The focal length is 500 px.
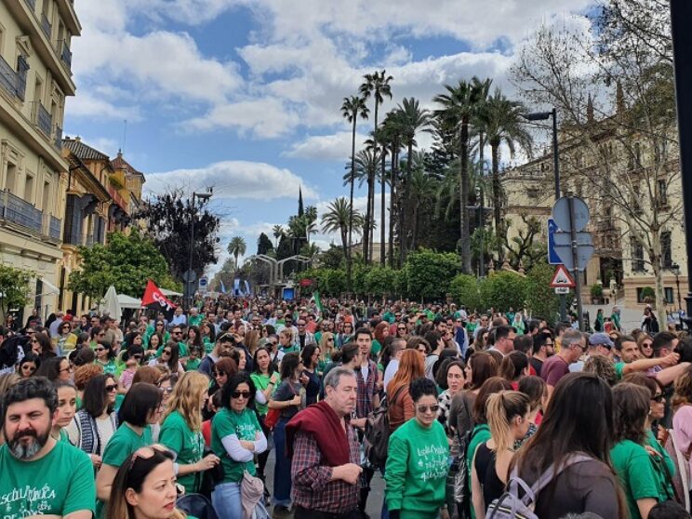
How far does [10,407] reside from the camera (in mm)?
2949

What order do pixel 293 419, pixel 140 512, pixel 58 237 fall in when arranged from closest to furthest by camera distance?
pixel 140 512 < pixel 293 419 < pixel 58 237

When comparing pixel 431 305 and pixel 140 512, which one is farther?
pixel 431 305

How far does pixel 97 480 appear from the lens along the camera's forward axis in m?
3.39

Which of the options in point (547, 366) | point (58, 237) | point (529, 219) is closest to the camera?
point (547, 366)

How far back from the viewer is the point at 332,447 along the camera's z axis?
3.38m

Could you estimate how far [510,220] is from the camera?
154 feet

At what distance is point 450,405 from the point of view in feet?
15.1

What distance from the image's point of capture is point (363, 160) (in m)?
58.3

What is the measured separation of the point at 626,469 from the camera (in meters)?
2.58

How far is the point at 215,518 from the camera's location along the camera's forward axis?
3360 millimetres

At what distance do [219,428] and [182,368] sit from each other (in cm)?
434

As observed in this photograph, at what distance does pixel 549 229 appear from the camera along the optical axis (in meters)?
9.27

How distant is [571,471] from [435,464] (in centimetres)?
164

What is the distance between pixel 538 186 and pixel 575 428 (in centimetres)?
2231

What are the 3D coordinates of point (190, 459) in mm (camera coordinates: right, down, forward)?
(-1181, 1524, 3951)

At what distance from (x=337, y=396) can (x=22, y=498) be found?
1821mm

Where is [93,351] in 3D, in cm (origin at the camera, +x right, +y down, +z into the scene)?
(-348, 127, 727)

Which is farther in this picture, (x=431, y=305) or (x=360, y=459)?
(x=431, y=305)

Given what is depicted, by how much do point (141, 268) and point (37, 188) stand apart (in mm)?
5593

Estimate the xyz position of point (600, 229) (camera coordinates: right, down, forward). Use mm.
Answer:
(15869, -1887, 30355)

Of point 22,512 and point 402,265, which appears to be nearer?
point 22,512

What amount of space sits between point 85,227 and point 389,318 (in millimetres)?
25259
